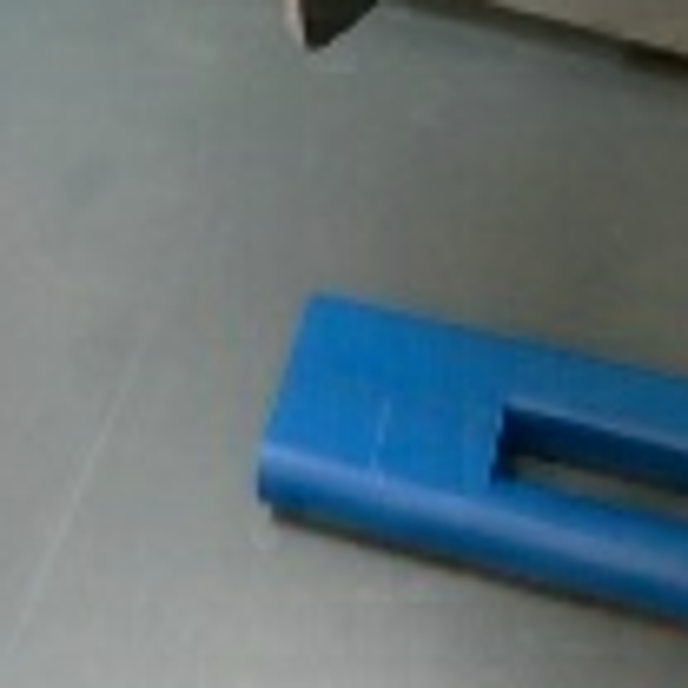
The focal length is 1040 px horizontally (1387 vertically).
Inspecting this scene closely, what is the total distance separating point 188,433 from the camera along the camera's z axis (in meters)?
0.250

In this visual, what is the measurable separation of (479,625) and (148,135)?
0.145m

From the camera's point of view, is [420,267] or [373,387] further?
[420,267]

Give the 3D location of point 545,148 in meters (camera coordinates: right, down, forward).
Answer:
(0.054, -0.039, 0.270)

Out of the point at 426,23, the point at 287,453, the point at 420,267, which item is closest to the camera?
the point at 287,453

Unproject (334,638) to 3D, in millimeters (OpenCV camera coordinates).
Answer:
(-2, 47, 220)

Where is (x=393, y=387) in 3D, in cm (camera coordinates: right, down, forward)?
(1.1, 0.7, 22.7)

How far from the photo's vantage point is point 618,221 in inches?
10.05

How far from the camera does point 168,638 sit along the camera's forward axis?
0.744 feet

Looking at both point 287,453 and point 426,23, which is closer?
point 287,453

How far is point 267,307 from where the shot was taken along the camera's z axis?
10.34 inches

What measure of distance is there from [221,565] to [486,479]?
0.201 feet

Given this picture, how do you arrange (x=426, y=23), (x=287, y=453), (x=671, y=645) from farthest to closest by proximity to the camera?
(x=426, y=23)
(x=287, y=453)
(x=671, y=645)

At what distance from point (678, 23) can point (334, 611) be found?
14.7 cm

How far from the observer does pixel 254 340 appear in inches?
10.18

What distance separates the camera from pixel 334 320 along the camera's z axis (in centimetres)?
23.8

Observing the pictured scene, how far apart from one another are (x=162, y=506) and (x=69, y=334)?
0.158ft

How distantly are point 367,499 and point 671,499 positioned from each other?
0.066m

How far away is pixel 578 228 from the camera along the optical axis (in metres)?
0.257

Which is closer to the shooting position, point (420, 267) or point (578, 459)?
point (578, 459)

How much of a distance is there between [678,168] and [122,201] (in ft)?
0.482

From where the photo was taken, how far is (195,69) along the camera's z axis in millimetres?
306

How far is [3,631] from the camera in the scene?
235mm
